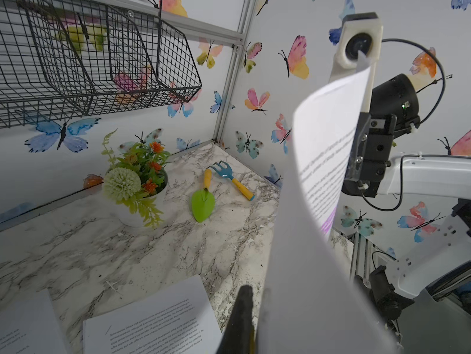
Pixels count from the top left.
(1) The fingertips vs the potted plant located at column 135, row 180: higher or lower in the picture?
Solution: lower
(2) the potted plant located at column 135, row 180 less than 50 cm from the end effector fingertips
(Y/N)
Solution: Y
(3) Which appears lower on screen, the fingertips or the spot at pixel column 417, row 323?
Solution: the spot at pixel column 417, row 323
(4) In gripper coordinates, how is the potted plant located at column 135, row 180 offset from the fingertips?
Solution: left 23.5 cm, down 9.1 cm, forward 29.3 cm
